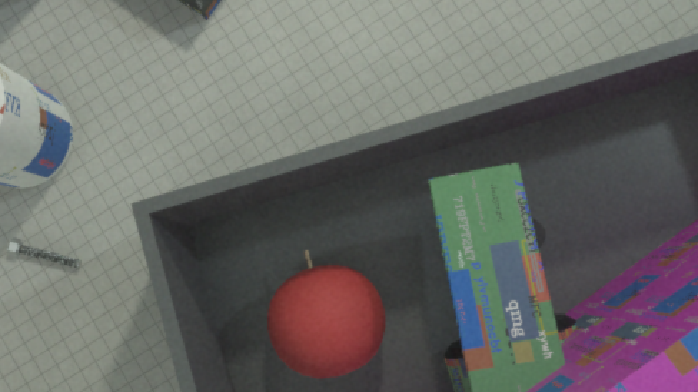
Compared with the surface at 598,355, is the bolt located at 42,253 closer to the camera?
(A) No
(B) Yes
A
So how much further back is the surface at 53,158 than the surface at 359,146, then?
(A) 5.0cm
(B) 9.1cm
B
the depth at the surface at 311,278?
(A) 108.5cm
(B) 10.9cm
(C) 23.5cm
(D) 50.4cm
D
How far is the surface at 67,322 from me, looking through this camera?
(A) 102.7cm
(B) 55.9cm
B
